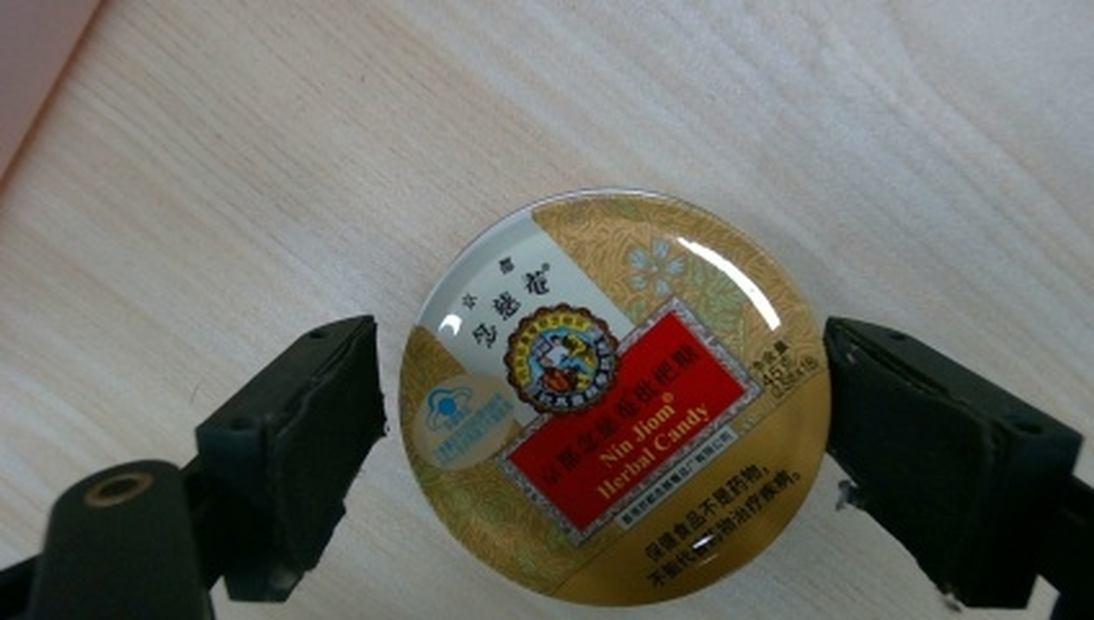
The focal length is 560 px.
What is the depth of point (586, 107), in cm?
10.5
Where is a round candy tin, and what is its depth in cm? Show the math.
Location: (612, 391)
Edges: (466, 251), (761, 547)
Size in the image = sqrt((761 - 466)^2 + (547 - 251)^2) = 418 px
Physical size ≈ 6.8 cm
Depth = focal length * physical size / size in the image = 560 * 6.8 / 418 = 9.1 cm
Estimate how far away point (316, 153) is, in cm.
11.0
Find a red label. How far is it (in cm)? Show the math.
Location: (605, 450)
Edges: (547, 499), (711, 353)
Size in the image = sqrt((711 - 547)^2 + (499 - 353)^2) = 220 px
Physical size ≈ 3.6 cm
Depth = focal length * physical size / size in the image = 560 * 3.6 / 220 = 9.2 cm
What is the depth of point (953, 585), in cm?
6.5
